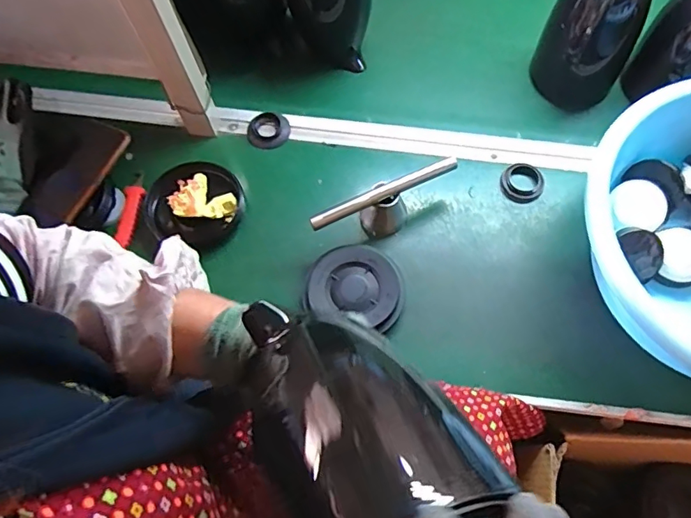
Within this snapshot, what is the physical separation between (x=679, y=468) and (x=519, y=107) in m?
0.572

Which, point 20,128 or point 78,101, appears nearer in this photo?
point 20,128

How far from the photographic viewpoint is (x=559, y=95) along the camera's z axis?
704mm

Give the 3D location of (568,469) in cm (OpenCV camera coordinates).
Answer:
(34.0, 31.9, 73.3)

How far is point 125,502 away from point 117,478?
0.014m

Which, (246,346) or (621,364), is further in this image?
(621,364)

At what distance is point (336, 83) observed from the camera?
2.413ft

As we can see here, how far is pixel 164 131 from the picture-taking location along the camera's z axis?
27.80 inches

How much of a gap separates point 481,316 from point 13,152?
0.583 m

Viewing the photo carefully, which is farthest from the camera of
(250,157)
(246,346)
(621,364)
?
(250,157)

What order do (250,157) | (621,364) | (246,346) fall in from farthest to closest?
(250,157) → (621,364) → (246,346)

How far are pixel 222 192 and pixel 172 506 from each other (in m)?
0.410

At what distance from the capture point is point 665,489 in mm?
678

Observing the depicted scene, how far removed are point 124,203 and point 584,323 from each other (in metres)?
0.591

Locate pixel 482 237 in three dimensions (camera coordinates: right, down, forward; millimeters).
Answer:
(178, -28, 637)

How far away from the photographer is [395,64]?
0.728 m

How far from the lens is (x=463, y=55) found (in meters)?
0.749

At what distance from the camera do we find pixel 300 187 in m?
0.718

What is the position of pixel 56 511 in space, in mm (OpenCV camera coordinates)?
(-135, 119, 249)

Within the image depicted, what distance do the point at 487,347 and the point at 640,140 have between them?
314 millimetres

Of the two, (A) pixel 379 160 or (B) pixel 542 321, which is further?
(A) pixel 379 160

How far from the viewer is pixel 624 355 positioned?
57.4 centimetres

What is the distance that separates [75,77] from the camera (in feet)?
2.247
